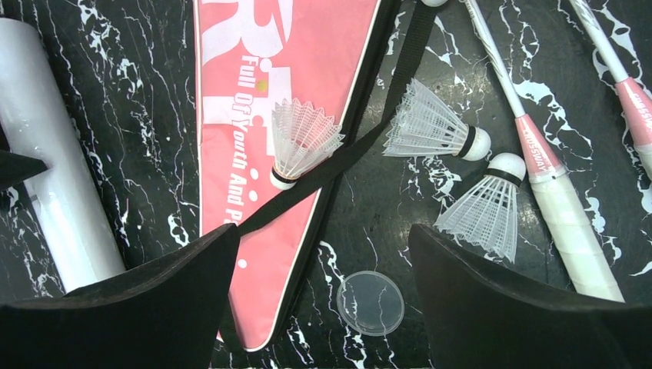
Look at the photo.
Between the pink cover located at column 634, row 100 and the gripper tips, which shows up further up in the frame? the pink cover located at column 634, row 100
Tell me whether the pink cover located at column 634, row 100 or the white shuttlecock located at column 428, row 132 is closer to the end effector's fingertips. white shuttlecock
